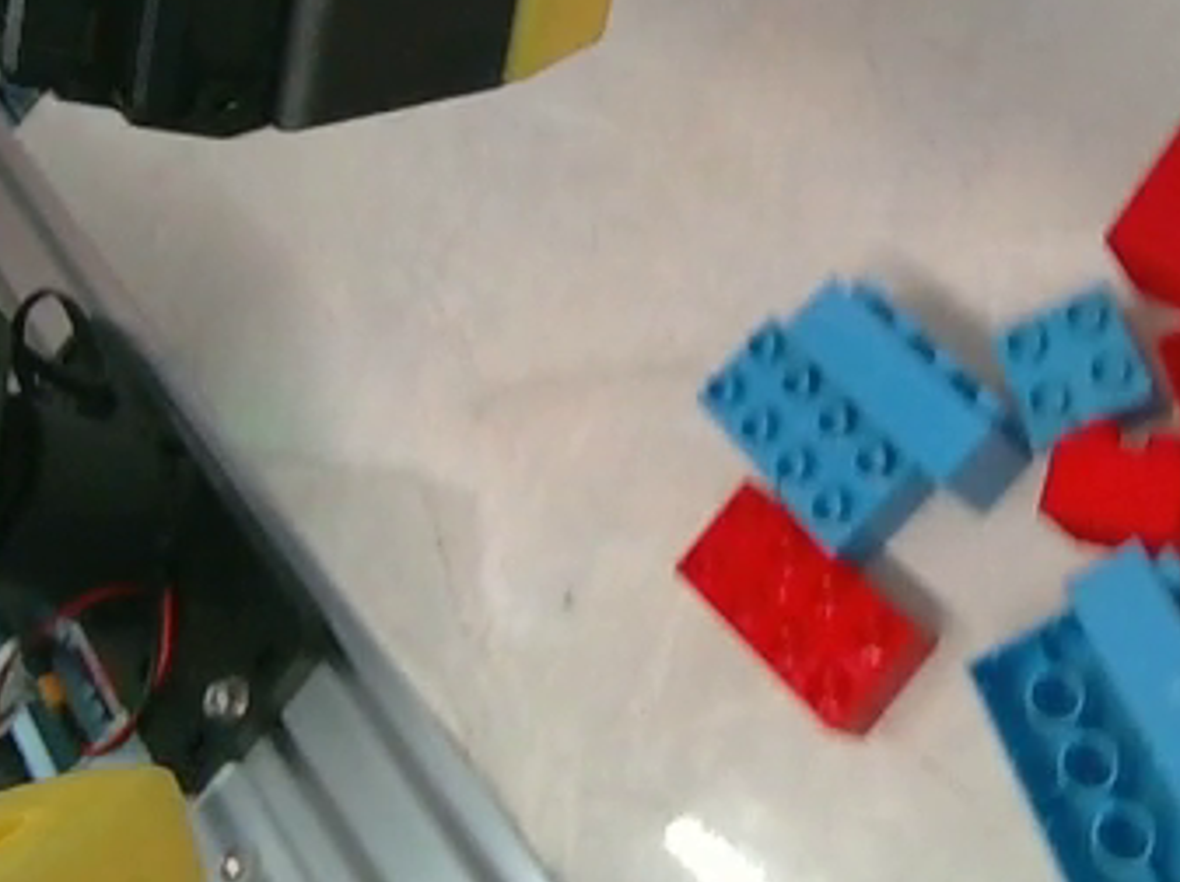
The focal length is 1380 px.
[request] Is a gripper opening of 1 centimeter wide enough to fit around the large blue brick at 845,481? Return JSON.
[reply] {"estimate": false}
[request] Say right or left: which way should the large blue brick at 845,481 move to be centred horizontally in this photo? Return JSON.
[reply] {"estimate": "left"}
